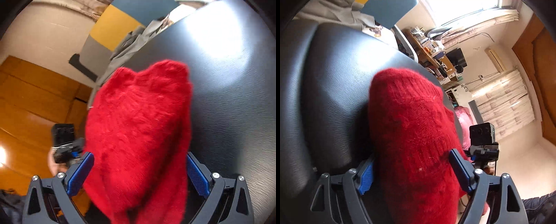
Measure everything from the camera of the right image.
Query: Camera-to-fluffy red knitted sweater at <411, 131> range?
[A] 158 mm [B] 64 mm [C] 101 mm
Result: C
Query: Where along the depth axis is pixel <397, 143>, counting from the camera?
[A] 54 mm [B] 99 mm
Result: B
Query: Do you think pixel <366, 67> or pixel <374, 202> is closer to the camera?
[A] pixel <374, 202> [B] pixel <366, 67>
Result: A
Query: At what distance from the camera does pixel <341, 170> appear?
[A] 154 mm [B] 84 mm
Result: B
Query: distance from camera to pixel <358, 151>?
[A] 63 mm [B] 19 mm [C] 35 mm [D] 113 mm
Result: D
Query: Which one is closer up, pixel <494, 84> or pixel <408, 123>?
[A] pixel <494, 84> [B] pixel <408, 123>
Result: B
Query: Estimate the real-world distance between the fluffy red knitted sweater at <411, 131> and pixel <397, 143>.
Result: 18 mm
